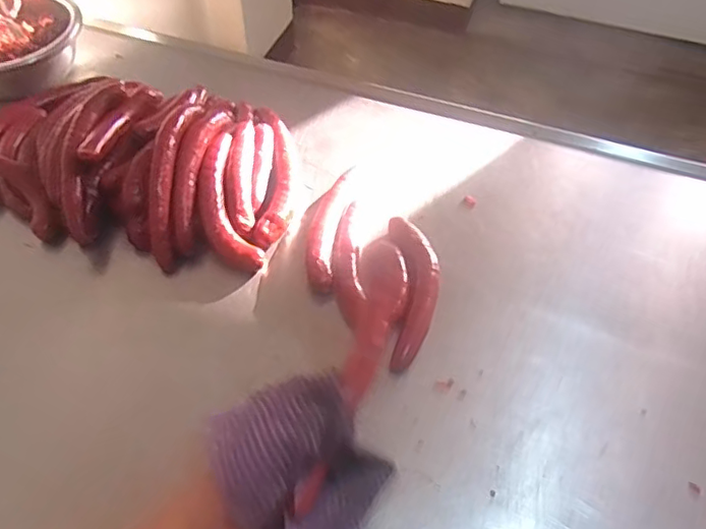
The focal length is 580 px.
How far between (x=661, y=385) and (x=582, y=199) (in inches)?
13.57

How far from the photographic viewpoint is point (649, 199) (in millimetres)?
1009

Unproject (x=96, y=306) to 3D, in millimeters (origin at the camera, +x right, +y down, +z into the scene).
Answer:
(-410, 67, 931)

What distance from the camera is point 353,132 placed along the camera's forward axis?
1.083 meters

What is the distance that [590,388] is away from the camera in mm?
799

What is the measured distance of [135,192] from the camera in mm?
918

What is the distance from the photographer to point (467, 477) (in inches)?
28.34

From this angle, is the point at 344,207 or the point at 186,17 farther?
the point at 186,17

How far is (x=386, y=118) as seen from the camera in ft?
3.685

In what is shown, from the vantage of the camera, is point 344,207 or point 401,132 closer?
point 344,207

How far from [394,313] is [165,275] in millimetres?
368

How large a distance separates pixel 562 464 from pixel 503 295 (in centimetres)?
25.2

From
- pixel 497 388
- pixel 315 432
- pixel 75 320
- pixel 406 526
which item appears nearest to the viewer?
pixel 315 432

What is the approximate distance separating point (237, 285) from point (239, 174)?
18.1 cm

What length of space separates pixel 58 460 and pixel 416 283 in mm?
1063

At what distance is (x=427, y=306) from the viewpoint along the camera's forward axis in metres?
0.842

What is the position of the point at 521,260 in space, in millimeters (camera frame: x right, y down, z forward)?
(266, -6, 920)

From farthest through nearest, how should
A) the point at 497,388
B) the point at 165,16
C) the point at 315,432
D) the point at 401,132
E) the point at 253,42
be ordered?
the point at 253,42, the point at 165,16, the point at 401,132, the point at 497,388, the point at 315,432

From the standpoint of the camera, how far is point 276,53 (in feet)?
8.255

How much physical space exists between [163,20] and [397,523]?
1.720 meters

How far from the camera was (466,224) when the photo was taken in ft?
3.176

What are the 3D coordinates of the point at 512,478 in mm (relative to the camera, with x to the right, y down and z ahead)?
(196, 264, 720)

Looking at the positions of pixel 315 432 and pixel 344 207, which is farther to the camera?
pixel 344 207
